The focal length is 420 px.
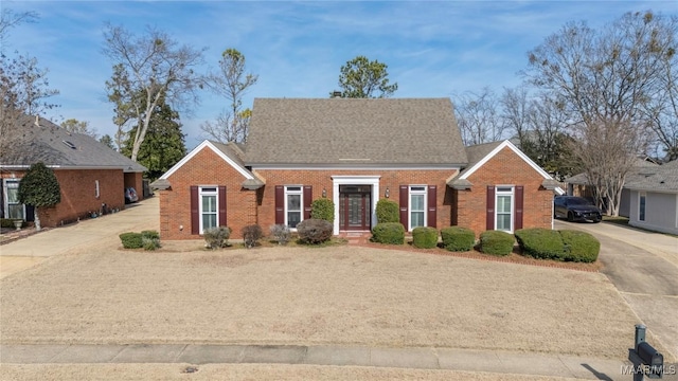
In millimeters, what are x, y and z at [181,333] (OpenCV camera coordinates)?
(-3235, 2952, 8734)

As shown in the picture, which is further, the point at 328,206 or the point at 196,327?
the point at 328,206

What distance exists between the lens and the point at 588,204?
2802cm

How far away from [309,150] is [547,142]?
1561 inches

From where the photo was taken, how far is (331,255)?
16.1m

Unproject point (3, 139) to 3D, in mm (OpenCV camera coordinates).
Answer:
(-16243, -2489, 20578)

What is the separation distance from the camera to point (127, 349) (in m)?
8.04

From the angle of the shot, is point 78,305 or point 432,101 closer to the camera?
point 78,305

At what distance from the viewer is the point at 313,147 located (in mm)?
20750

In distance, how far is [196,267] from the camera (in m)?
14.4

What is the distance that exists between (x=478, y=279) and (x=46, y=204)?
68.4ft

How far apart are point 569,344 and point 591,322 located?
1749 millimetres

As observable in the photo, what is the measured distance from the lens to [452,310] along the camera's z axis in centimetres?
1027

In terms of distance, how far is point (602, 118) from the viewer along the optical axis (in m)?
32.0

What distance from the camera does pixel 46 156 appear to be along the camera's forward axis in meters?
23.4

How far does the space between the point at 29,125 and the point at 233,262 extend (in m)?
18.6

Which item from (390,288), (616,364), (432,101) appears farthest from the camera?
(432,101)

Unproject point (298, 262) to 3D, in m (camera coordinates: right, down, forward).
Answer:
(-1.44, 2.56, 14.96)

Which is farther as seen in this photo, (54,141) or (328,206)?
(54,141)

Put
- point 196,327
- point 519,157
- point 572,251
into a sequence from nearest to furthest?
1. point 196,327
2. point 572,251
3. point 519,157

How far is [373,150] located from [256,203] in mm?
6126

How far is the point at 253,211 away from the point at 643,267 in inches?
598

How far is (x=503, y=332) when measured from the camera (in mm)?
8938
